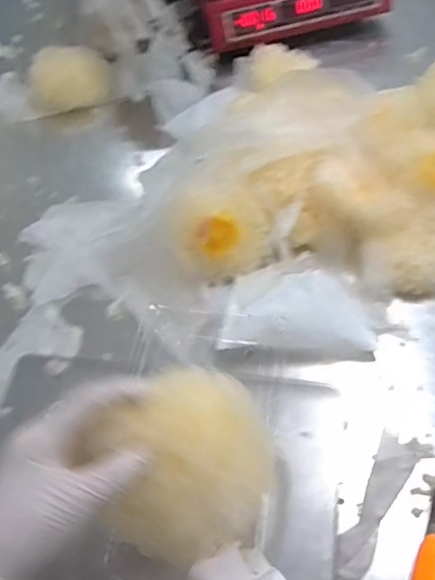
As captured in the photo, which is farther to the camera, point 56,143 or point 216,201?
point 56,143

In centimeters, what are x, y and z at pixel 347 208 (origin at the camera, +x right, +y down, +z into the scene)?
(15.0, -9.3, 64.3)

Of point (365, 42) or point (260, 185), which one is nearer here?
point (260, 185)

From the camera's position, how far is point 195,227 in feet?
2.145

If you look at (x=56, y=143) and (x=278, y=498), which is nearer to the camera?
(x=278, y=498)

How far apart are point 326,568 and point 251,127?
0.462 meters

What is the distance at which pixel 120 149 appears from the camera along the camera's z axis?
871 mm

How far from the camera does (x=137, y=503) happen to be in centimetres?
34.3

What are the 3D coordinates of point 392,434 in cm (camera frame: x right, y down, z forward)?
(17.8, 14.8, 56.4)

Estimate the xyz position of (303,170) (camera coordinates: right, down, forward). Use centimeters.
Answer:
(10.1, -14.0, 66.3)

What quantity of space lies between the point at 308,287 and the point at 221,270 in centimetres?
10.5

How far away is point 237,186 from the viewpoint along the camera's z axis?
2.132 ft

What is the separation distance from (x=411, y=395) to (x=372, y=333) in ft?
0.255

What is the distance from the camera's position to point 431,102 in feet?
2.523

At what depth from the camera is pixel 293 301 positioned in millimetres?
620

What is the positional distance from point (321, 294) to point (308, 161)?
6.38 inches

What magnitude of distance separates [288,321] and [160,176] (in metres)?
0.253

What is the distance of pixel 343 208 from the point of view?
2.116ft

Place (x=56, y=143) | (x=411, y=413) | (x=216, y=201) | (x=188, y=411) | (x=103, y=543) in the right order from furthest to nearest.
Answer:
(x=56, y=143) → (x=216, y=201) → (x=411, y=413) → (x=103, y=543) → (x=188, y=411)

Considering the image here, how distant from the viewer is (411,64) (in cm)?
87.9

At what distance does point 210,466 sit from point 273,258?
0.365 m

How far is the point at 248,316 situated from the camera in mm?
623

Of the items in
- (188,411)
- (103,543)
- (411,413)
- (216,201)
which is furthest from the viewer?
(216,201)
